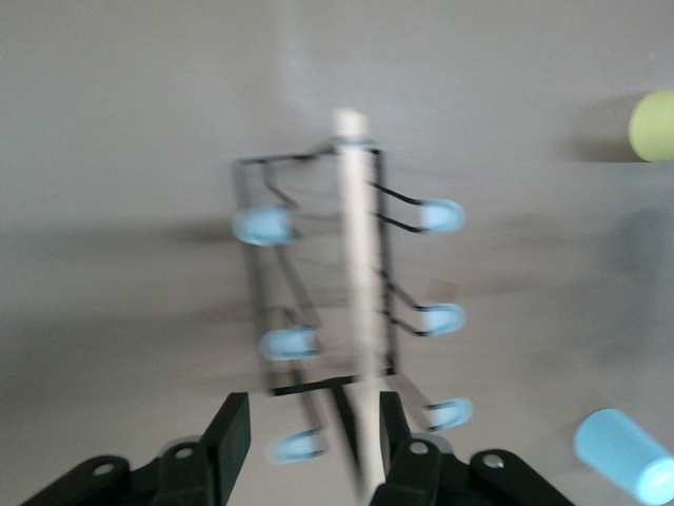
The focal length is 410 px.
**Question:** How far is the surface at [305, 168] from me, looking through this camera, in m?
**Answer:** 0.379 meters

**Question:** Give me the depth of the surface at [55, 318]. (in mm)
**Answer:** 362 millimeters

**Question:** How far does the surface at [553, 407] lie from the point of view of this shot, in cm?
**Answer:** 48.9 centimeters

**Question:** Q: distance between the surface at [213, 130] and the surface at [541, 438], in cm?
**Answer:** 50.7 centimeters

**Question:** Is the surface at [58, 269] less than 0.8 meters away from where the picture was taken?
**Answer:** yes

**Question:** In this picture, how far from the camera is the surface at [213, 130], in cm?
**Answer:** 35.7 centimeters

